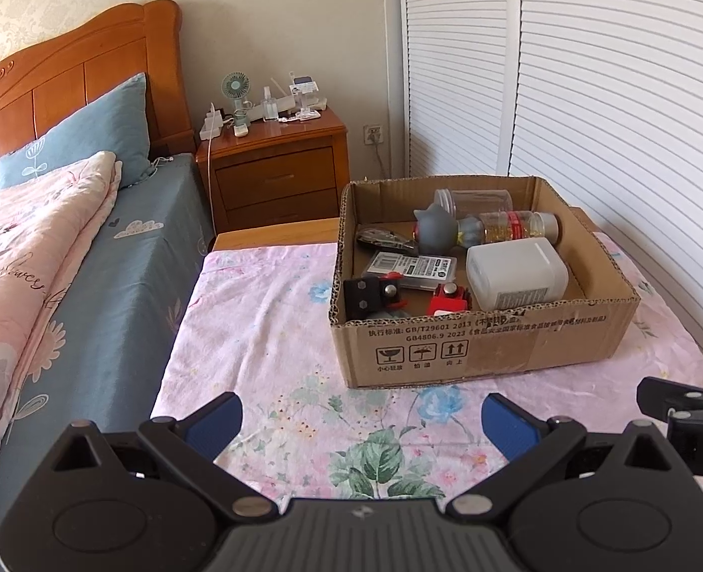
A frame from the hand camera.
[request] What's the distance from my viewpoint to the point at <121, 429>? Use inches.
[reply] 15.4 in
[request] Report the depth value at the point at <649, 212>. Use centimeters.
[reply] 43.7 cm
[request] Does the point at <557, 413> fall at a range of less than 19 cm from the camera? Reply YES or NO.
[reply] NO
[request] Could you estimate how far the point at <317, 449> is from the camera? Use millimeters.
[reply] 261 mm
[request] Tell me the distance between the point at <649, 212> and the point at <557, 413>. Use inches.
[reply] 16.2 in
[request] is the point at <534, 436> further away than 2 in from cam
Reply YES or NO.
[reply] YES
